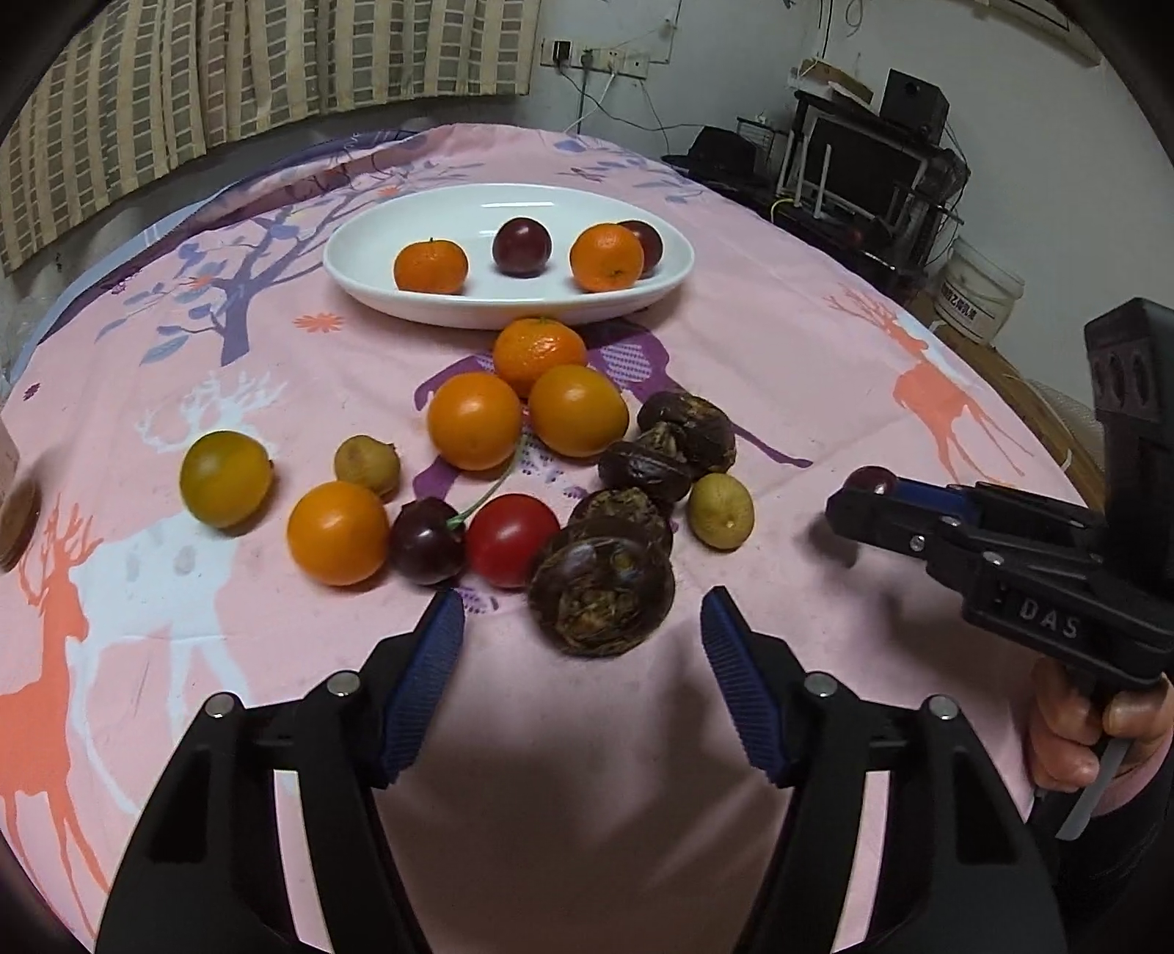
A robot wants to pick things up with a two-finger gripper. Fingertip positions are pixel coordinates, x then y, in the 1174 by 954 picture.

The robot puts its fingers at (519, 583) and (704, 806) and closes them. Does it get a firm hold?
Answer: No

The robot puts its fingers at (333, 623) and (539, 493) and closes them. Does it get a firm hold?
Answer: Yes

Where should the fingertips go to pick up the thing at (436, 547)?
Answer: [[452, 624], [497, 488]]

